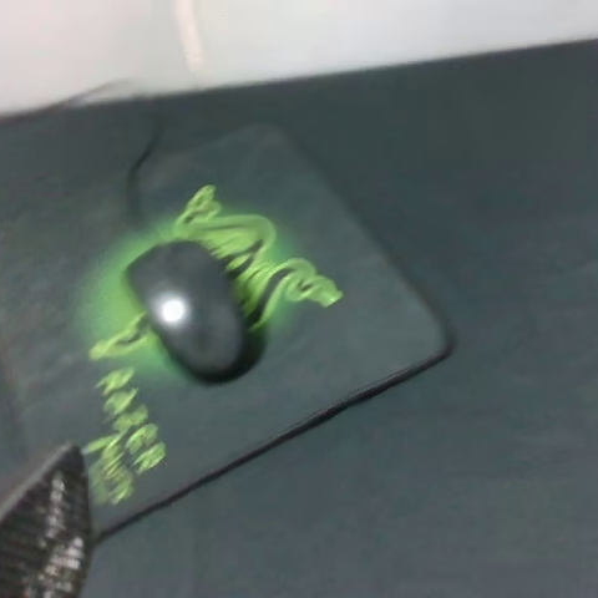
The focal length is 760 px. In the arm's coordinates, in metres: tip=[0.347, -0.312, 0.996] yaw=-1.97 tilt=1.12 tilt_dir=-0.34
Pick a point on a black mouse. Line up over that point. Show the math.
Black mouse: at (191, 308)
Spot straight below the gripper: below the picture
Error right in the picture ≈ -0.108 m
Error up in the picture ≈ 0.231 m
Picture right, in the arm's axes = (cos(yaw), sin(yaw)) = (cos(-1.97), sin(-1.97)) = (-0.389, -0.921)
Picture up, in the arm's axes = (-sin(yaw), cos(yaw)) = (0.921, -0.389)
Move = error right × picture right + error up × picture up = -0.108 × (-0.389, -0.921) + 0.231 × (0.921, -0.389) = (0.255, 0.010) m
Goal = tip + move = (0.347, -0.312) + (0.255, 0.010) = (0.602, -0.302) m
Distance to move = √(0.255² + 0.010²) = 0.255 m
Lined up before moving (within 0.02 m)? 0.255 ≥ 0.02, so no
